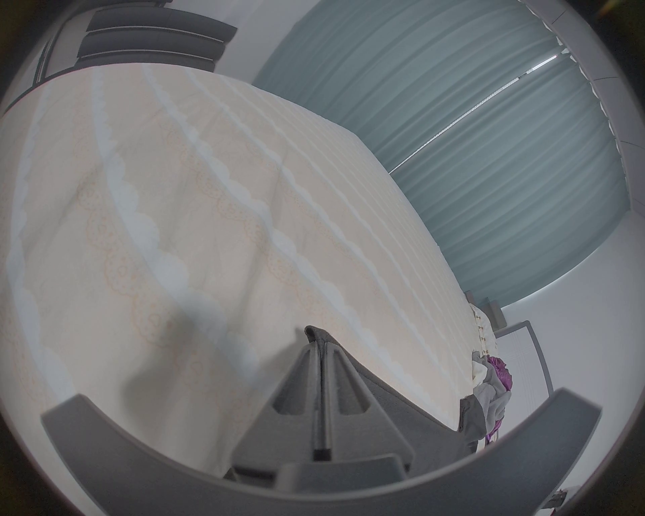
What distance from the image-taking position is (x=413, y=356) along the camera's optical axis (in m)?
0.19

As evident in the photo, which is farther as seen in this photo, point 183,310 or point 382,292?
point 382,292

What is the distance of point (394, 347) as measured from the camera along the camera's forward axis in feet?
0.56

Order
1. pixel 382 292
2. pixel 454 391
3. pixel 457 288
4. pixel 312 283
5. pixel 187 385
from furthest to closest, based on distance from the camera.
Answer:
pixel 457 288 > pixel 454 391 > pixel 382 292 > pixel 312 283 > pixel 187 385

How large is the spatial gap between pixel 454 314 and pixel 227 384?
644 millimetres

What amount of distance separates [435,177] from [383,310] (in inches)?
53.99

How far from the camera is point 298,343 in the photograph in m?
0.10

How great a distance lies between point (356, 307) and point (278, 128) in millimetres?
285

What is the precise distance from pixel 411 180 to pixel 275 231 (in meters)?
1.40

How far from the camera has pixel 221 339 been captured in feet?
0.25

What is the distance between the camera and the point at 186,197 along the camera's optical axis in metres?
0.09

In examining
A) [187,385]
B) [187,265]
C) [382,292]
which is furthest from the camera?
[382,292]

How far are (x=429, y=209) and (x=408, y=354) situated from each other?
4.504 ft

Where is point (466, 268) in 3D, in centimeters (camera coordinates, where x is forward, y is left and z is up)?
(127.9, -129.2, -8.9)

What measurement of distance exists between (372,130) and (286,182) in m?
1.39

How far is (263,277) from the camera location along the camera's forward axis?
10.9 centimetres

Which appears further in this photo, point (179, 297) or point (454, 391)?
point (454, 391)

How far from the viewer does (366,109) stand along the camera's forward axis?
3.550 ft

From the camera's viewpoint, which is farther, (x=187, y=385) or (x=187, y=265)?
(x=187, y=265)

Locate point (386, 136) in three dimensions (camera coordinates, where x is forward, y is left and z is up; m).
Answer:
(1.115, -0.495, 0.923)

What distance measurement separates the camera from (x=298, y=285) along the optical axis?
0.12 meters

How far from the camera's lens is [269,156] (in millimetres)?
180

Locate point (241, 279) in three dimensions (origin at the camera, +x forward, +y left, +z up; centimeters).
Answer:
(9.8, 4.8, -1.3)
